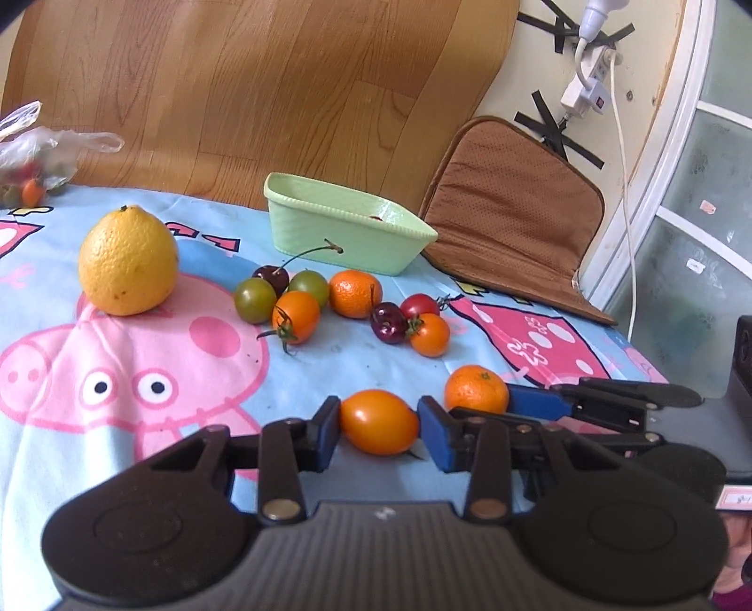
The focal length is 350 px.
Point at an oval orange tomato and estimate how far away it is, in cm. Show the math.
Pixel: (379, 421)
Edges: (379, 389), (379, 455)
Apparent span = 455 - 389 = 66 px
True span ≈ 2.8 cm
Distance from the camera = focal length · true span / apparent span = 350 · 2.8 / 66 = 14.8 cm
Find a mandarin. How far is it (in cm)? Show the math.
Pixel: (355, 294)
Edges: (329, 294), (382, 294)
Apparent span = 382 - 329 = 53 px
True span ≈ 3.6 cm
Distance from the camera = focal length · true span / apparent span = 350 · 3.6 / 53 = 23.8 cm
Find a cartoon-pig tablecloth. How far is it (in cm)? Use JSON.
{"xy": [141, 414], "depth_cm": 12.0}
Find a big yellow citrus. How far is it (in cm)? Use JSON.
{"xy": [127, 261], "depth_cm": 14.1}
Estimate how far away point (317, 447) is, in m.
0.102
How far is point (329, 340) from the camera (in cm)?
21.5
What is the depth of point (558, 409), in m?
0.180
